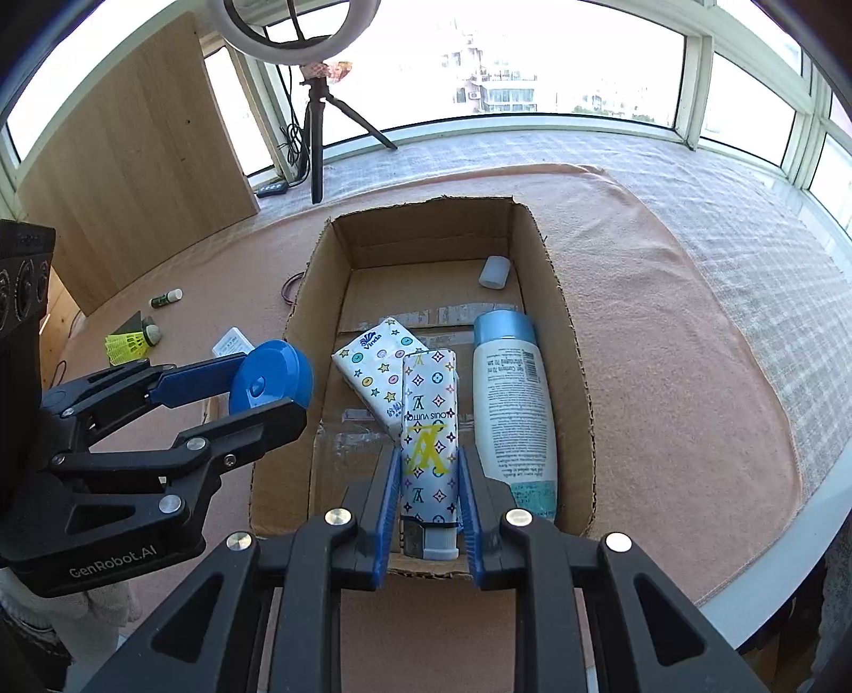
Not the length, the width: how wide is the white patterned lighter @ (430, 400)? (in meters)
0.020 m or so.
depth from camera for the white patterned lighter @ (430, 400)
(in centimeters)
That's 12.3 cm.
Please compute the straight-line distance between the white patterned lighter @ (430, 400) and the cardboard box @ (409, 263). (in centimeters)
Around 20.7 cm, point to point.
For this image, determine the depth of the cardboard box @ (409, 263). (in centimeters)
Around 29.6 cm.
